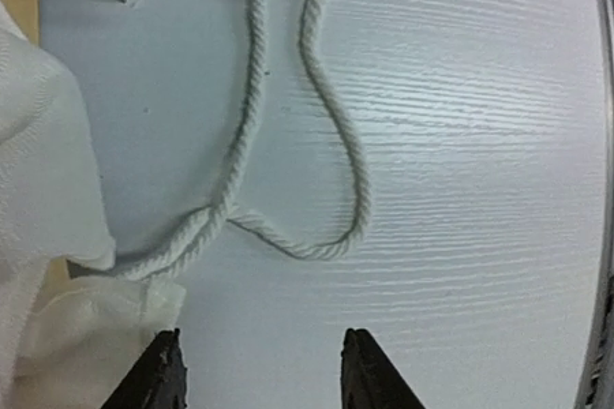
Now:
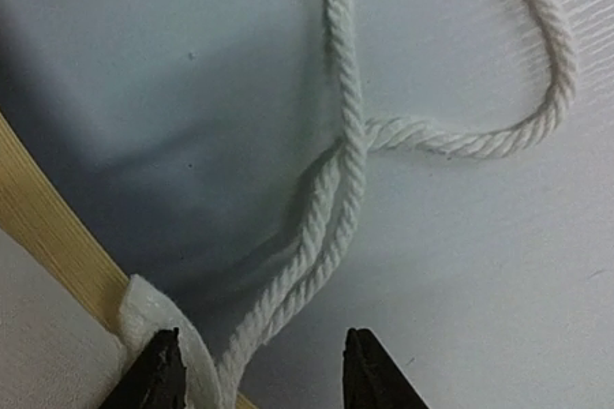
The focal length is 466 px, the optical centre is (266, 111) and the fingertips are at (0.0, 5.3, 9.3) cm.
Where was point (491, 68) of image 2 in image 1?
[319, 206]
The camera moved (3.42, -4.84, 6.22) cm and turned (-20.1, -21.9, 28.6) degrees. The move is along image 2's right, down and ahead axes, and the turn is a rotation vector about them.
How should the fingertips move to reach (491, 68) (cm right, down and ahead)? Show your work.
Same point in image 1: (319, 206)
Lens distortion: significant, but it mostly cancels in the depth
With the camera's turn undone = (319, 206) rotated by (20.1, 21.9, -28.6) degrees = (515, -44)
Disparity in y = -44 - 68 = -112 px
Pixels from centre = -44 - 111 = -155 px
Depth = (focal length * move down - pixels from centre * move ahead) / disparity = (466 * (-4.84) - (-155) * 6.22) / (-112) = (-2255.44 - (-964.1)) / (-112) = -1291.34 / (-112) = 11.5 cm
Right of the camera ~ 6.0 cm
Down from the camera ~ -1.2 cm
From the fingertips = (right, down, depth) - fingertips = (6.0, -1.2, 11.5) - (0.0, 5.3, 9.3) = (6.0, -6.5, 2.2) cm
Between the fingers? no
